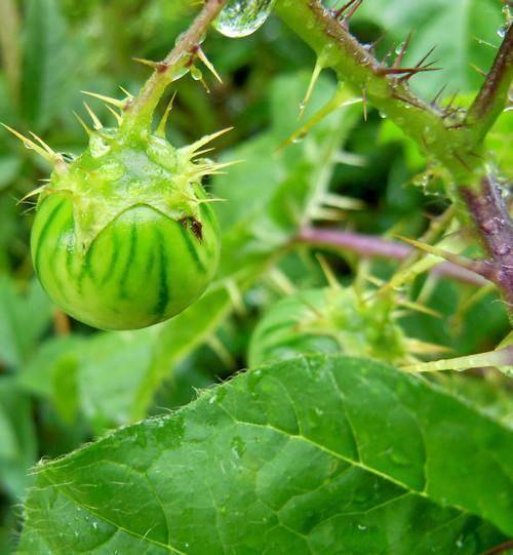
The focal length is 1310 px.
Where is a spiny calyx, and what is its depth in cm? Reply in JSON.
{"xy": [131, 181], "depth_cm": 17.2}
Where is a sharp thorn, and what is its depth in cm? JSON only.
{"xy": [310, 87], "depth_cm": 17.1}
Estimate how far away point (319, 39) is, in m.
0.169
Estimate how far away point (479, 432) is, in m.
0.158
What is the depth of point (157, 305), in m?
0.175
